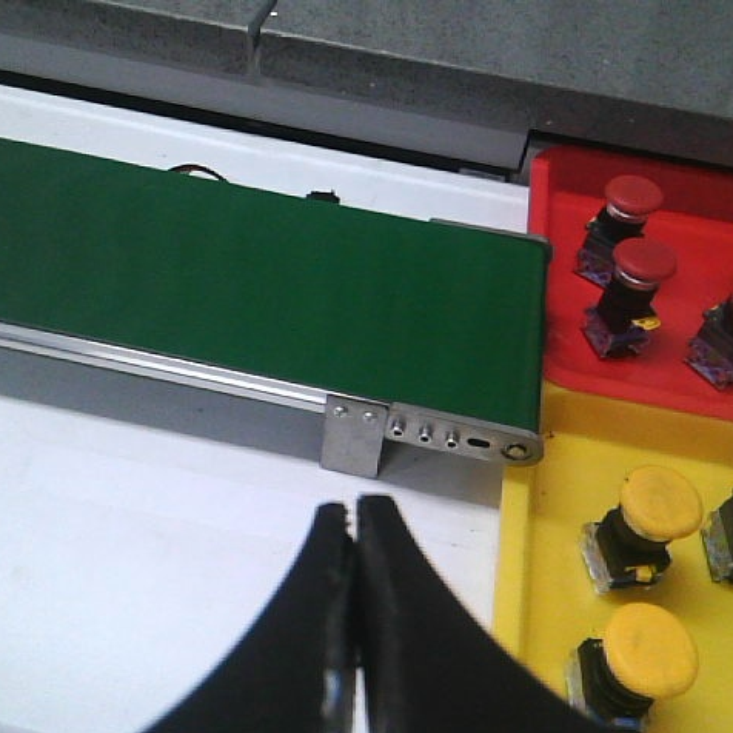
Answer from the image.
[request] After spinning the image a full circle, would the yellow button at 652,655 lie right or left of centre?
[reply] right
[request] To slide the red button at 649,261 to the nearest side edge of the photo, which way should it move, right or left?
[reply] right
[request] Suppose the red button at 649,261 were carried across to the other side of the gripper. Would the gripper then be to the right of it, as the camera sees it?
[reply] yes
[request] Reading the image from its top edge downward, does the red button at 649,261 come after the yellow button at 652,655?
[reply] no
